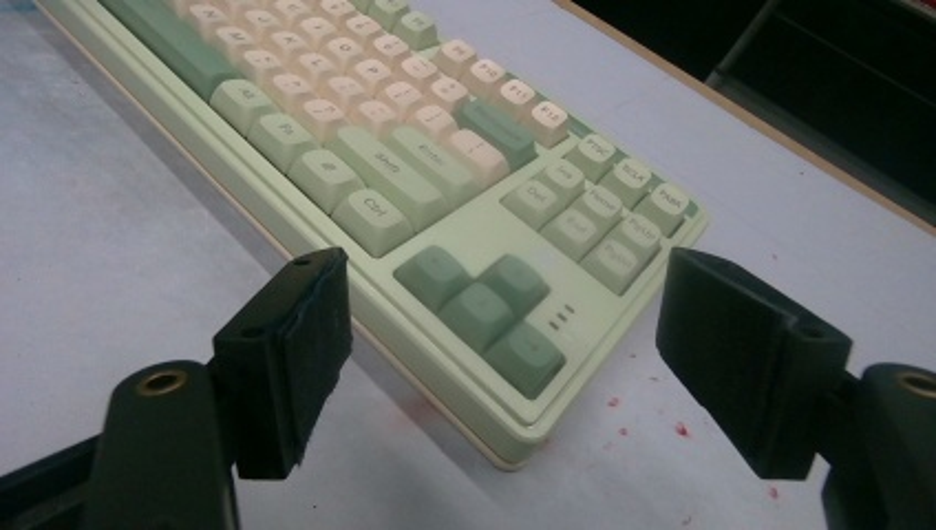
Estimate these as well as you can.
Input: Camera distance of the Ctrl key seen at (369,215), in mm? Tell me briefly.
Output: Close to 156 mm.
Input: Measure the green space bar seen at (193,60) to the Ctrl key seen at (369,215), straight line. (in mm) Tell me briefly.
Output: Roughly 98 mm in a straight line.
Input: open gripper how much for the Ctrl key seen at (369,215), in mm? Answer in a sentence.
Output: It measures about 22 mm.
